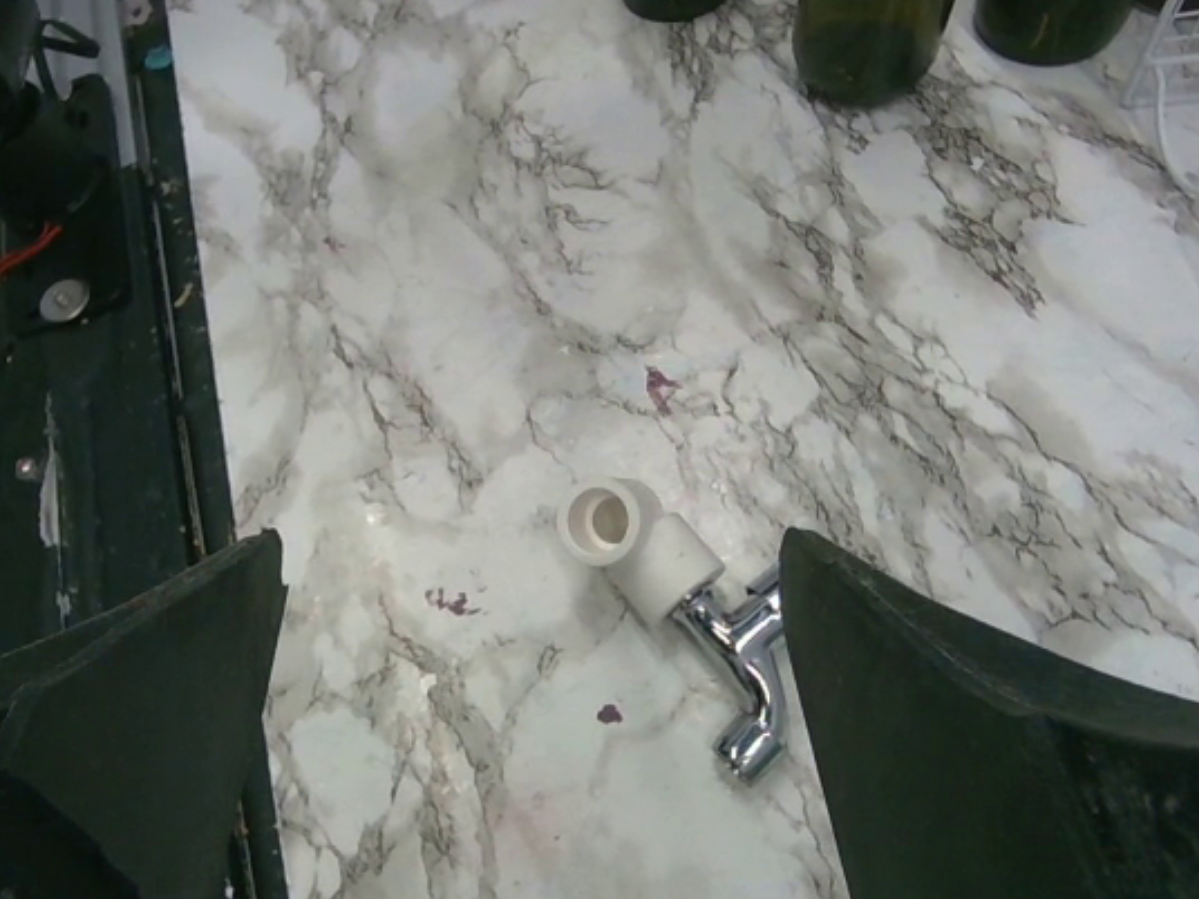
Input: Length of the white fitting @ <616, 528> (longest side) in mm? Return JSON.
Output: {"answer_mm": 57}
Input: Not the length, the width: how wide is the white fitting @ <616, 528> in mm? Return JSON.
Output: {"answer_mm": 33}
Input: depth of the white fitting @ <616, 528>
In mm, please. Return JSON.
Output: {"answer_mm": 336}
